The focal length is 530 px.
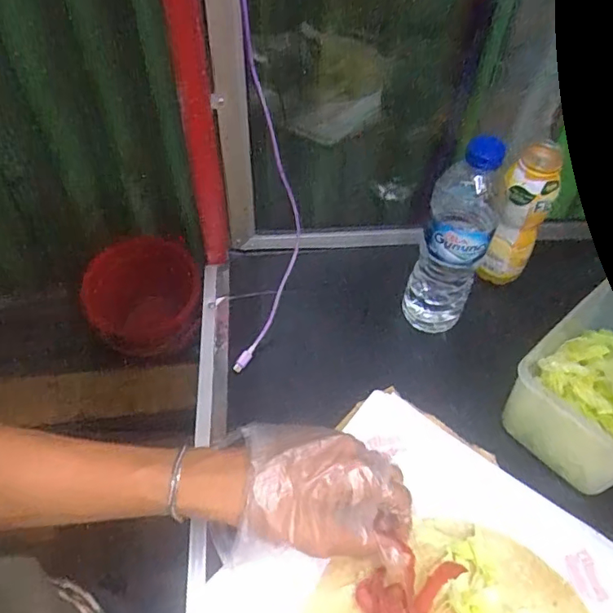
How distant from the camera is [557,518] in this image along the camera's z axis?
0.481 meters

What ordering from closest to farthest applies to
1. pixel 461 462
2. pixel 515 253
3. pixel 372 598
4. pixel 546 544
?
pixel 372 598
pixel 546 544
pixel 461 462
pixel 515 253

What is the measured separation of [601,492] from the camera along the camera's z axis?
18.86 inches

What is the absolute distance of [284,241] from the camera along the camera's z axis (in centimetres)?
67.2

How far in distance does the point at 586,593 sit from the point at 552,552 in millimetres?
37

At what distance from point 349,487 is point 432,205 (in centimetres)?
28.4

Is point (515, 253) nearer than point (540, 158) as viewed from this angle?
No

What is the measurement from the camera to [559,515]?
483 mm

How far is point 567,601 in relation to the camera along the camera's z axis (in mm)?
430

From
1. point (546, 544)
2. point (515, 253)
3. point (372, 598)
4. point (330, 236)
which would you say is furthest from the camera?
point (330, 236)

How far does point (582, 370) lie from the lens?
54.1 cm

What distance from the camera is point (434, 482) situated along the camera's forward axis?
0.495m

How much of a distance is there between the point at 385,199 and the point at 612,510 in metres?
0.482

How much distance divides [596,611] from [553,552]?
0.164 feet

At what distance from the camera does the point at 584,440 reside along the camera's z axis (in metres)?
0.452

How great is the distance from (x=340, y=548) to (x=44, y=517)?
0.687 ft

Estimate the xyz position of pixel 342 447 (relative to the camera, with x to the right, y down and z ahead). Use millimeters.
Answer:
(27, 106, 398)

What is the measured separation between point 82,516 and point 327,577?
7.83 inches

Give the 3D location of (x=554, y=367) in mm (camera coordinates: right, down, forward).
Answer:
(255, 62, 543)

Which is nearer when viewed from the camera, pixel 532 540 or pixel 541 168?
pixel 532 540

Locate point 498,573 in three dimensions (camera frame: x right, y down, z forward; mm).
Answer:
(159, 221, 438)

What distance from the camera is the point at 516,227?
0.596 meters

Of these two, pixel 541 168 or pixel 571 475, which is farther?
pixel 541 168
